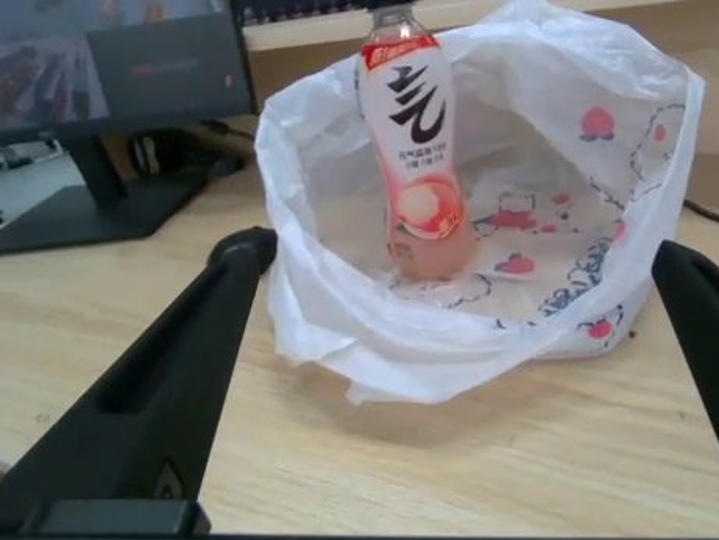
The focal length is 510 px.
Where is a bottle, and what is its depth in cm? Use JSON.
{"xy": [412, 149], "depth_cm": 33.9}
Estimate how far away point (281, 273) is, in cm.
29.8
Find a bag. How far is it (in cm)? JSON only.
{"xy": [549, 326], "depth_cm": 27.9}
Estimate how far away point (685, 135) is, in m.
0.29
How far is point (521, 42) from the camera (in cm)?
35.5
